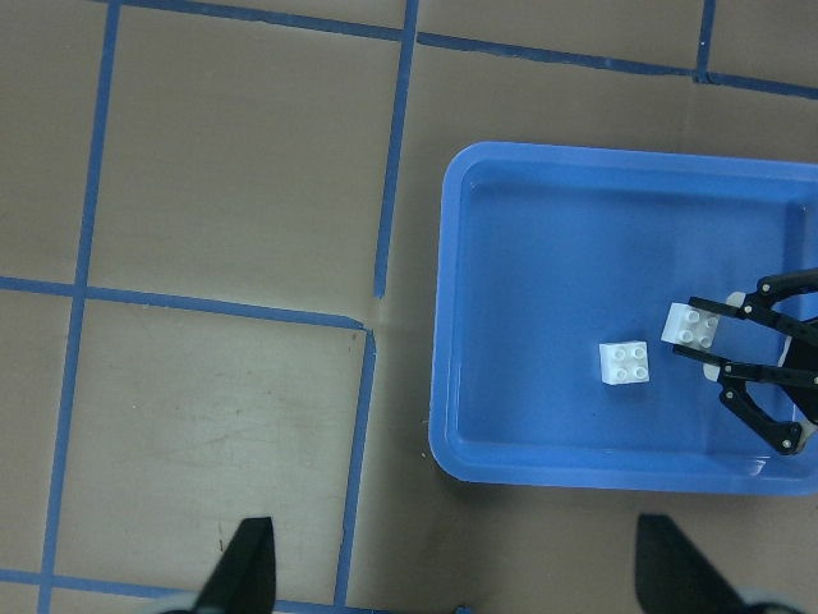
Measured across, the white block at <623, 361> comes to 3.7 centimeters.
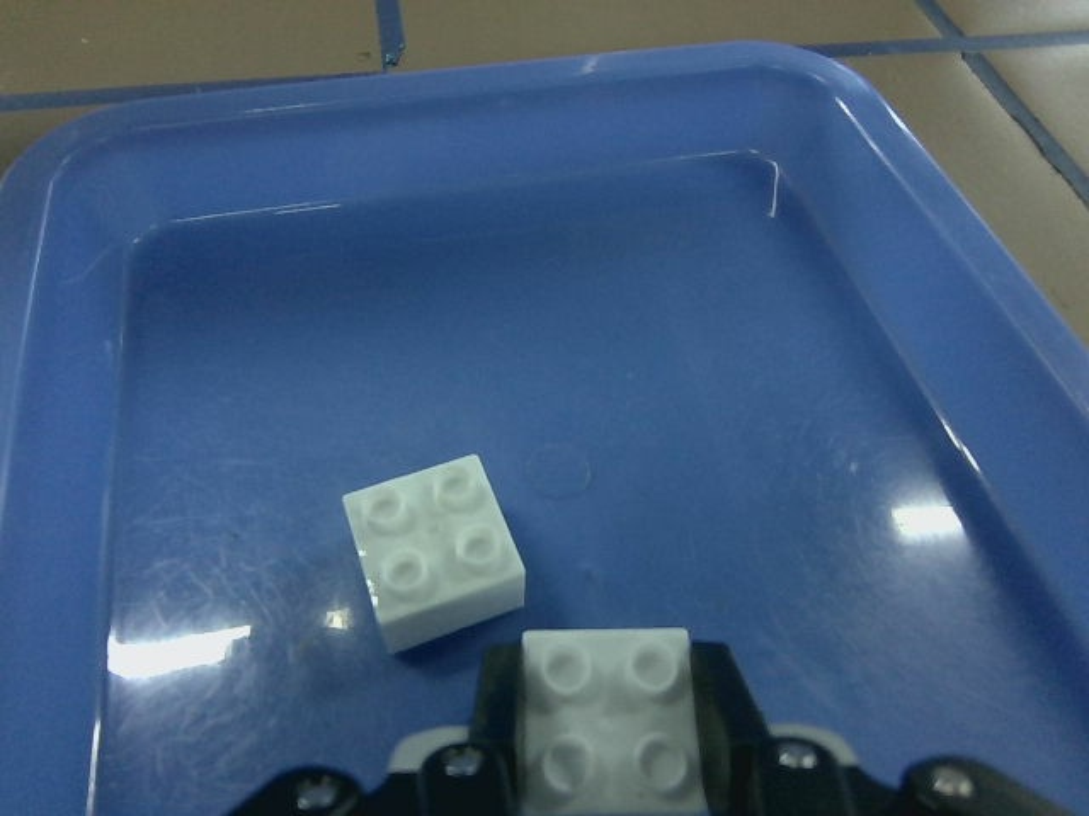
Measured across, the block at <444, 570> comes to 3.1 centimeters.
